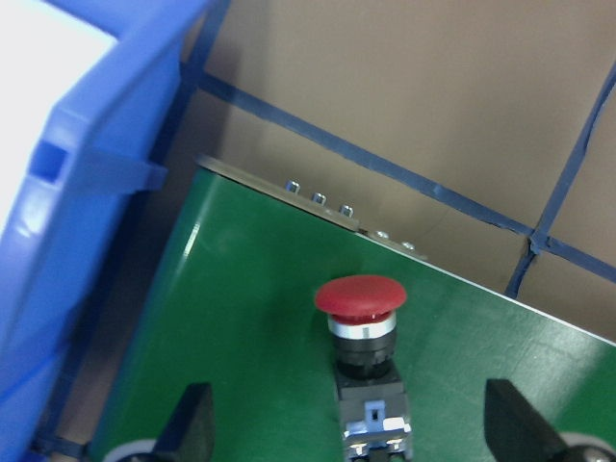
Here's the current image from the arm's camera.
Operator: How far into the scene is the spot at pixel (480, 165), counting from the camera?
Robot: Estimated at 29.0 cm.
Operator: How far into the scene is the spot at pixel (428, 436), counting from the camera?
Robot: Estimated at 22.7 cm.
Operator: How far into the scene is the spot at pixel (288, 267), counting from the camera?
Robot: Estimated at 20.9 cm.
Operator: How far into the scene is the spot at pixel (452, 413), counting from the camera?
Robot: Estimated at 22.8 cm.
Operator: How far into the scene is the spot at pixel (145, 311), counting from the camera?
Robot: Estimated at 20.6 cm.
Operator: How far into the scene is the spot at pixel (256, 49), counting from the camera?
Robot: Estimated at 26.4 cm.
